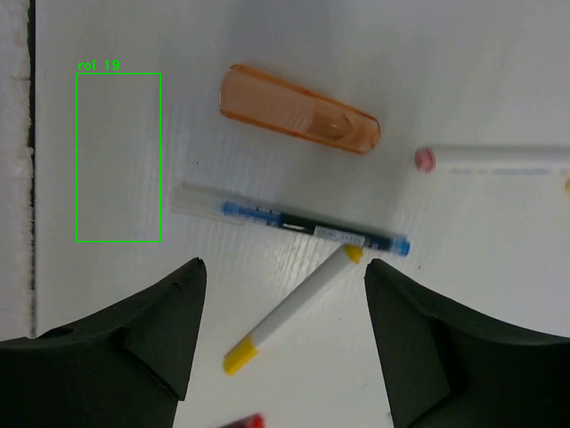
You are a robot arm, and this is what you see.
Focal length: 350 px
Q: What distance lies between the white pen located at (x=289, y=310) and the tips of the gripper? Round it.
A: 0.08 m
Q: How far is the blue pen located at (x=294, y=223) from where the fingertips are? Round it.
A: 0.06 m
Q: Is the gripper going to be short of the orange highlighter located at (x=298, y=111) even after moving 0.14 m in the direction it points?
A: no
